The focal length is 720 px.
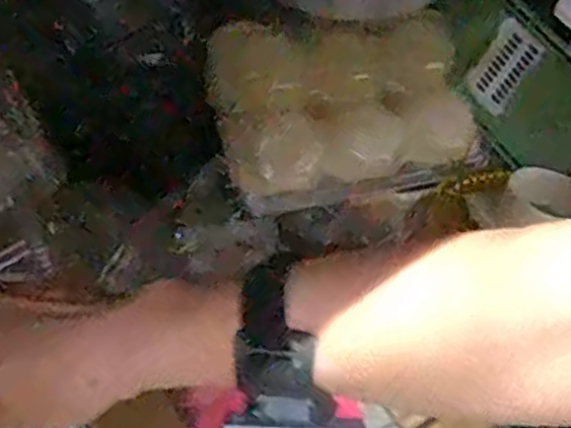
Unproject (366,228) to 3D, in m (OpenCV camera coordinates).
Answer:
(0.067, 0.012, 0.596)

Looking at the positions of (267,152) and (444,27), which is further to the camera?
(444,27)

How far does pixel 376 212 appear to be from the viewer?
0.60 meters

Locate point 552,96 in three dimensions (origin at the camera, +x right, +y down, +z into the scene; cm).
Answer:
(21.8, -9.7, 57.1)

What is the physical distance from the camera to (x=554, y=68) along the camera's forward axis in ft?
1.84

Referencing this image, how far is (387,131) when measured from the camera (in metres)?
0.59

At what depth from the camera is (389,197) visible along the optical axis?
59.4 cm

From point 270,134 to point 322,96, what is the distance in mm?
54

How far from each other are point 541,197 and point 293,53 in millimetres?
231

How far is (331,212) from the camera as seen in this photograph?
595mm

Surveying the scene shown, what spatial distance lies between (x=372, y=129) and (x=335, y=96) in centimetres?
4.1

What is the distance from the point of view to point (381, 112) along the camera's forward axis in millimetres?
596

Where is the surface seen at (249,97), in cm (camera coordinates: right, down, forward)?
(-2.9, -9.6, 59.9)

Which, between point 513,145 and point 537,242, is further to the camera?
point 513,145

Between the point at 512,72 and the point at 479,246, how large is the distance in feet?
1.20

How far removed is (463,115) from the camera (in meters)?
0.59

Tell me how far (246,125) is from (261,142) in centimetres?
2.0

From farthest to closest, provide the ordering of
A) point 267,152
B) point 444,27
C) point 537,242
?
point 444,27 → point 267,152 → point 537,242

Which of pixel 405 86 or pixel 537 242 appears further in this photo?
pixel 405 86

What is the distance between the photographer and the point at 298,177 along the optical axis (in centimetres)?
59.1

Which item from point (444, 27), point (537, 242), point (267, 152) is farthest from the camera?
point (444, 27)

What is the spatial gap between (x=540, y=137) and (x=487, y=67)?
0.280 feet

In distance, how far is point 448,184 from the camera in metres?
0.59
